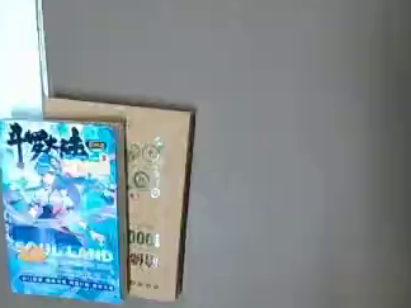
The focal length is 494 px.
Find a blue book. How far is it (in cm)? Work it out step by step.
Pixel: (62, 212)
Edge pixels: (61, 121), (61, 297)
Apparent size = 297 - 121 = 176 px
Physical size ≈ 21.2 cm
Depth = focal length × physical size / apparent size = 494 × 21.2 / 176 = 59.5 cm
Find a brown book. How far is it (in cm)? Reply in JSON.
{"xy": [156, 199], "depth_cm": 57.6}
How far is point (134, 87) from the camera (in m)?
0.561
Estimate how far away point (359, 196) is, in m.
0.571
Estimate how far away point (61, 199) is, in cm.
56.1
